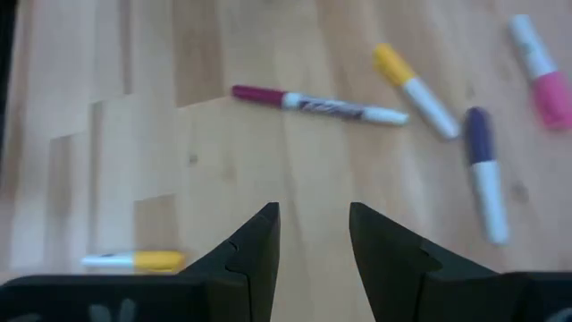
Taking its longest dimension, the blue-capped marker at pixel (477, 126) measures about 8.9 cm.
